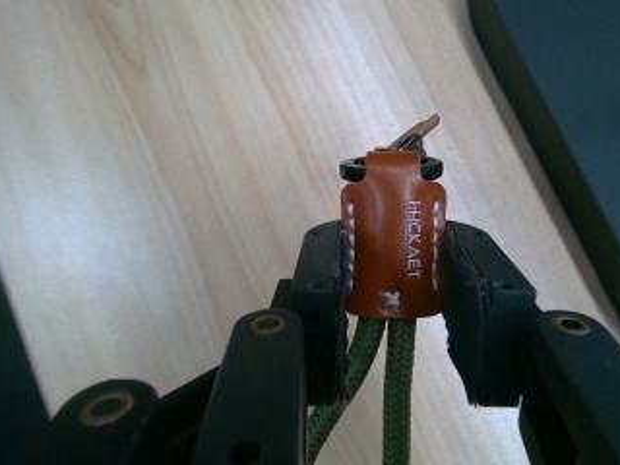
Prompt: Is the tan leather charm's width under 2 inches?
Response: Yes

